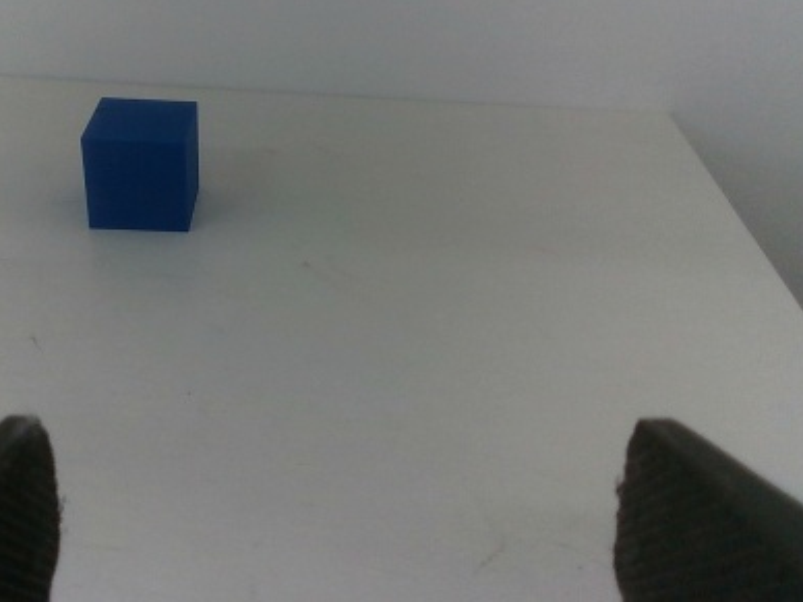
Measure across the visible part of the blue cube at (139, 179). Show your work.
Actual span ≈ 6.7 cm
Opposite edges: (139, 100), (139, 228)
Span in pixels = 228 - 100 = 128 px
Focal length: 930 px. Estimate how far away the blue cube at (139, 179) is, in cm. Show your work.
Distance = focal length * actual span / span in pixels = 930 * 6.7 / 128 = 48.7 cm
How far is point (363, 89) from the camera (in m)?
0.645
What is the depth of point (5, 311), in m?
0.409
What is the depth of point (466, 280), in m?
0.442
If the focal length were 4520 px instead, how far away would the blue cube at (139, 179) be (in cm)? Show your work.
Distance = focal length * actual span / span in pixels = 4520 * 6.7 / 128 = 236.6 cm
